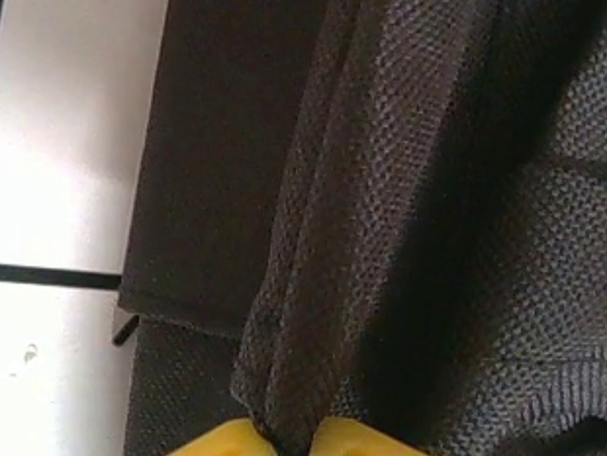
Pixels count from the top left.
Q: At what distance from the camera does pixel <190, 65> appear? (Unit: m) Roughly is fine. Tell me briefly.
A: Looking through the camera, pixel <190, 65> is about 0.15 metres away.
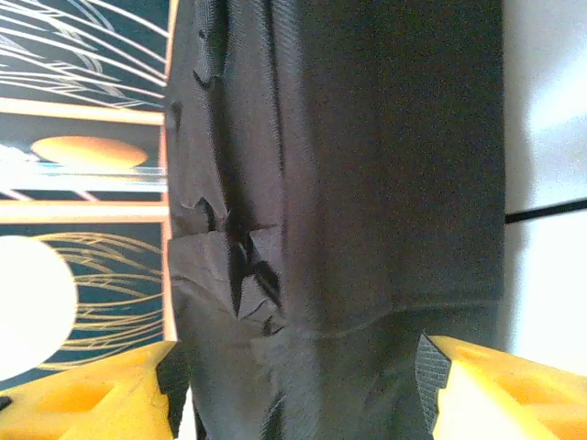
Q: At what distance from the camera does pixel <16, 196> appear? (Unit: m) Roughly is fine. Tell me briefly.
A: Looking through the camera, pixel <16, 196> is about 0.70 metres away.
